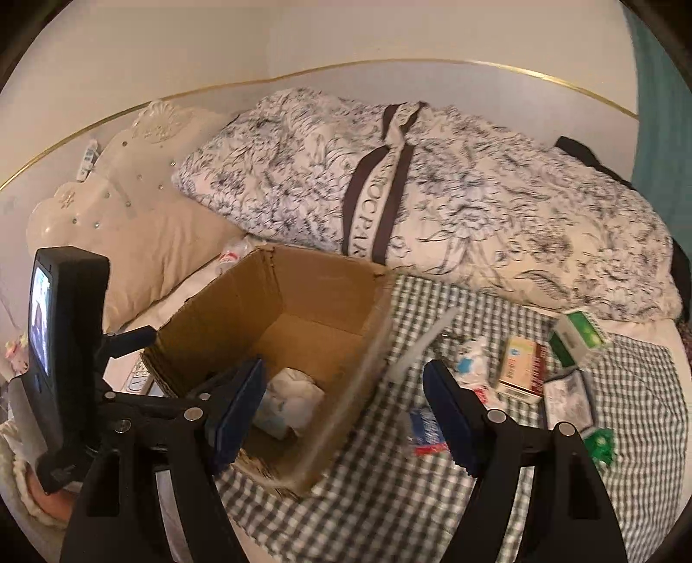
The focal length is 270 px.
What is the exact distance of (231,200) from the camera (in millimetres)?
652

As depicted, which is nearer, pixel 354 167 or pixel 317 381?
pixel 317 381

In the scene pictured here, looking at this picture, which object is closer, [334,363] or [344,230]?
[334,363]

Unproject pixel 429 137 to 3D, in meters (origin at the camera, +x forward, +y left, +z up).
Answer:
(0.644, -0.239, 0.437)

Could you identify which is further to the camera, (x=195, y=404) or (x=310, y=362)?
(x=310, y=362)

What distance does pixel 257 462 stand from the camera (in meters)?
0.154

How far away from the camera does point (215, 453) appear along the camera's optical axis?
6.1 centimetres

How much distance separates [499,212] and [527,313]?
0.682ft

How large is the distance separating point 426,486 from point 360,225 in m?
0.479

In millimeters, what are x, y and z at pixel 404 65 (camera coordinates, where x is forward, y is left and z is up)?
(900, -274, 1058)

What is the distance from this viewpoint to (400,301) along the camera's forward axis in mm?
490

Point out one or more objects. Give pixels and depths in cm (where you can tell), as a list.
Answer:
- open cardboard box (303, 295): 43.7 cm
- orange box (521, 364): 32.6 cm
- blue-red packet (426, 427): 25.7 cm
- small white bear toy (469, 362): 33.5 cm
- clear pouch (569, 399)
- green box (580, 334)

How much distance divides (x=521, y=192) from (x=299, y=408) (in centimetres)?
59.3

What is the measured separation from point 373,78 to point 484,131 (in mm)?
762

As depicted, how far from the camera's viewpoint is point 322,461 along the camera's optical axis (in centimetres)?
22.3

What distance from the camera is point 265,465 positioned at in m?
0.155

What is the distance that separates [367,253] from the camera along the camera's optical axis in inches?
21.59

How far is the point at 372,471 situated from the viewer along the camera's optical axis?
0.863ft
